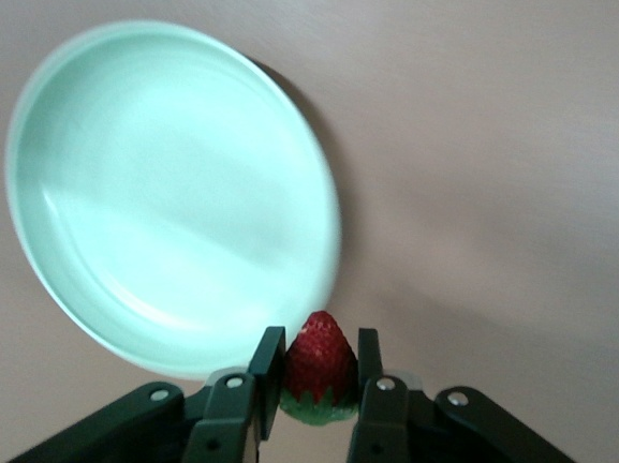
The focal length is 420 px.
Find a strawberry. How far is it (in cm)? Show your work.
Pixel: (319, 366)
Edges: (318, 311), (318, 426)
Apparent span = 426 − 311 = 115 px
True span ≈ 3.9 cm
Depth = focal length × true span ÷ apparent span = 420 × 3.9 ÷ 115 = 14.2 cm
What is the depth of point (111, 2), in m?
0.232
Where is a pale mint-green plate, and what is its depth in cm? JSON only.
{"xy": [161, 195], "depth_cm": 24.9}
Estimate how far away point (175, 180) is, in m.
0.245
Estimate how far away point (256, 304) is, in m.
0.252
